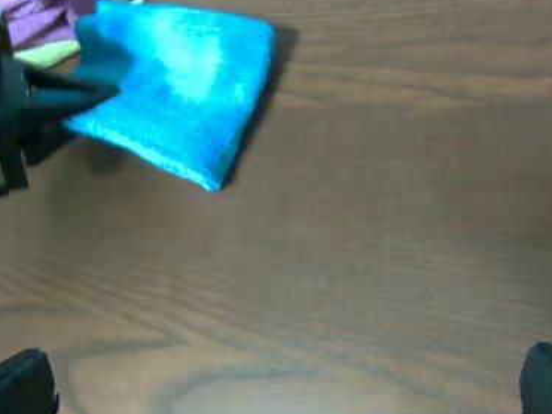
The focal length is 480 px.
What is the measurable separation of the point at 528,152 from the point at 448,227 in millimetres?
62

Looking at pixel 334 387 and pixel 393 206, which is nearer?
pixel 334 387

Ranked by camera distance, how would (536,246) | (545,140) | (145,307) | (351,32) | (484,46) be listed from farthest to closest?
(351,32) > (145,307) > (484,46) > (545,140) > (536,246)

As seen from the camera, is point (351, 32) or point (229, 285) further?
point (351, 32)

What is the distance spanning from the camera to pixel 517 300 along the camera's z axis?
246 millimetres

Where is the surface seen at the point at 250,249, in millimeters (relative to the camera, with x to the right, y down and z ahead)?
(-17, 28, 322)

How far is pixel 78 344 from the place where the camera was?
0.35 meters

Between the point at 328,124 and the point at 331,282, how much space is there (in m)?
0.11

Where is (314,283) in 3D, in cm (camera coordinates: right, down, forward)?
(2.4, 4.7, 29.4)

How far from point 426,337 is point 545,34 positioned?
0.660 feet

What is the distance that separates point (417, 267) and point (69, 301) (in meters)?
0.26

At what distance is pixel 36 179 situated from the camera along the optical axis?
1.454ft

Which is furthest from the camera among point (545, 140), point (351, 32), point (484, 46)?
point (351, 32)

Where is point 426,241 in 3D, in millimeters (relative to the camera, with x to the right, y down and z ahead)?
(87, 20, 277)

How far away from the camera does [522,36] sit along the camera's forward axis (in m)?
0.30

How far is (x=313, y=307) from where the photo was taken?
288 mm

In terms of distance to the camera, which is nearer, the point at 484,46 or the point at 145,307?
the point at 484,46

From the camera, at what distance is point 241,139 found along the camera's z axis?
1.191 ft

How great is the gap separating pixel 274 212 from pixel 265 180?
0.03 m

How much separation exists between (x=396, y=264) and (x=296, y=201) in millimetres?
80

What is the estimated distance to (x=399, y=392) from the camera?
251mm

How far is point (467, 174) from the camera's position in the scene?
0.928 ft

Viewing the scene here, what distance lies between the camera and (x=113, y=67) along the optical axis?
378 millimetres
